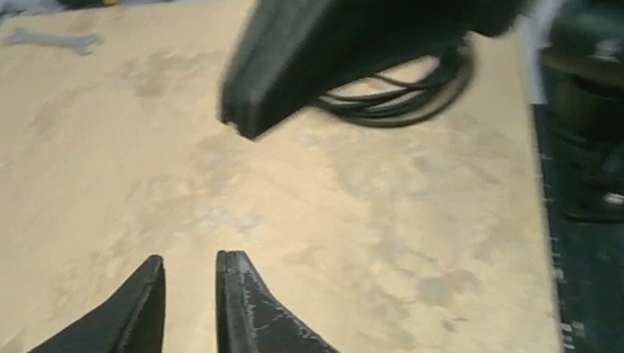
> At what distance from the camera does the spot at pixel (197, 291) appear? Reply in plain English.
About 18.9 inches.
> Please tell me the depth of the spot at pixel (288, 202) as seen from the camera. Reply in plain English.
20.7 inches.
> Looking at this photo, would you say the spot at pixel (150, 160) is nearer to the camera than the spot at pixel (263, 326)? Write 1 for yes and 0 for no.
0
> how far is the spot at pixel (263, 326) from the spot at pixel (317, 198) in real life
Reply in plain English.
Estimated: 16.9 inches.
